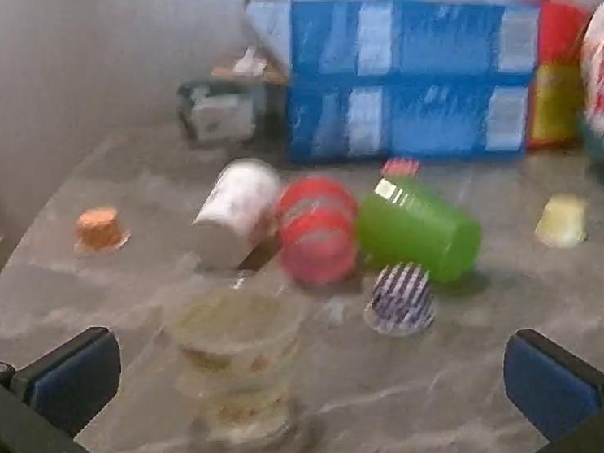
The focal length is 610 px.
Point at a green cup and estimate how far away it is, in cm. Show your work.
Pixel: (403, 222)
Opposite edges: (359, 209), (479, 247)
Span in the image = √((479 − 359)² + (247 − 209)²) = 126 px
Real span ≈ 10.1 cm
Depth = focal length × real span / span in the image = 610 × 10.1 / 126 = 48.9 cm
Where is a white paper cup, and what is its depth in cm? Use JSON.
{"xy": [232, 222], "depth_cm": 48.9}
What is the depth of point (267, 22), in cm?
68.8
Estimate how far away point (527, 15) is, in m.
0.709
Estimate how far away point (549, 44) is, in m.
0.746
